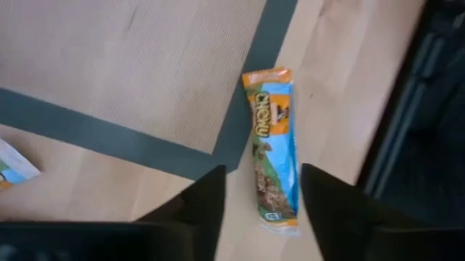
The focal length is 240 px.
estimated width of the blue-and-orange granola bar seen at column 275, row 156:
31 mm
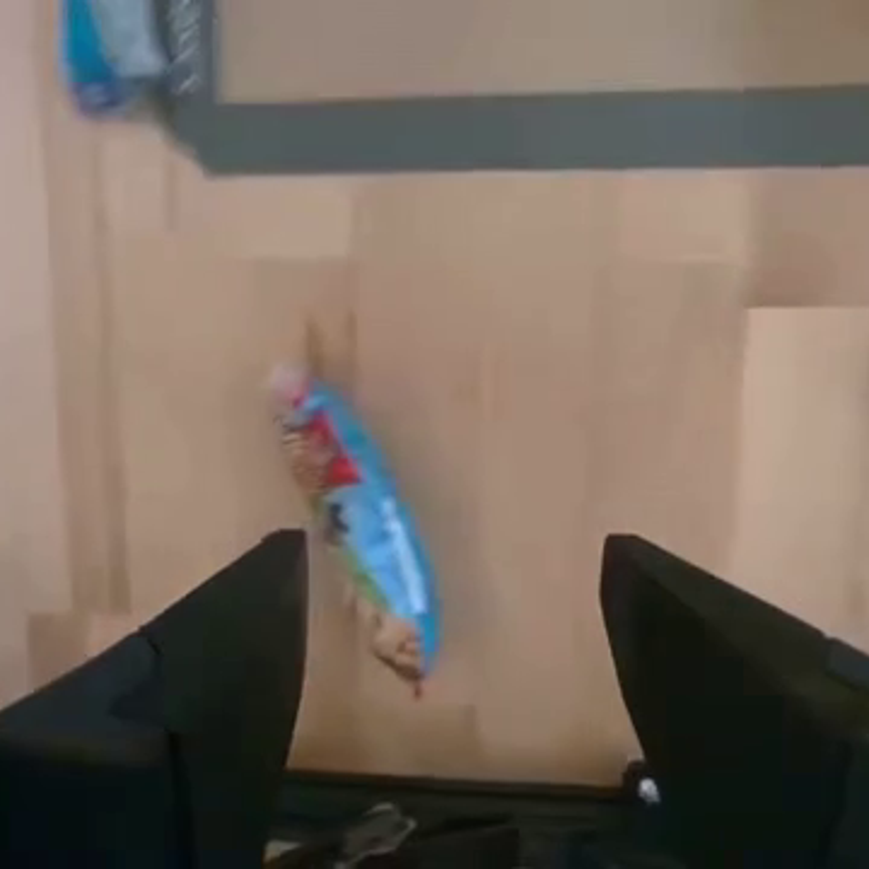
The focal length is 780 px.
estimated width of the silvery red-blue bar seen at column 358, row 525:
35 mm
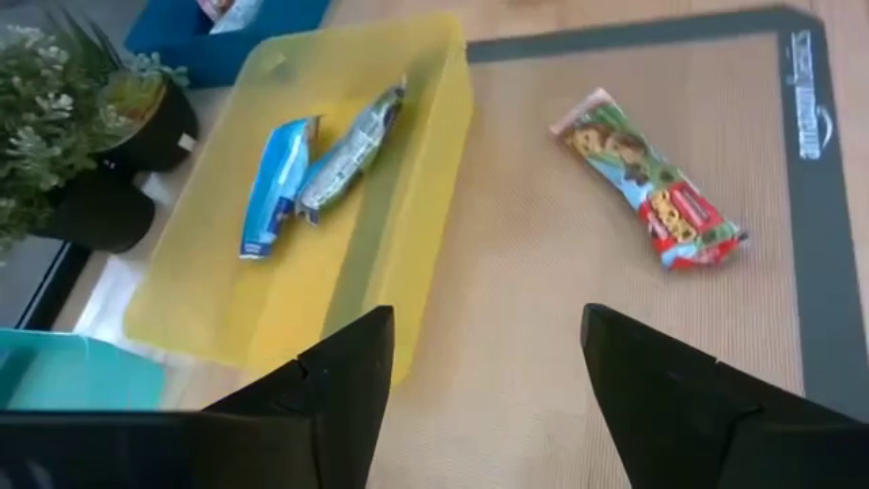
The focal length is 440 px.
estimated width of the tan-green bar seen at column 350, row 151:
30 mm
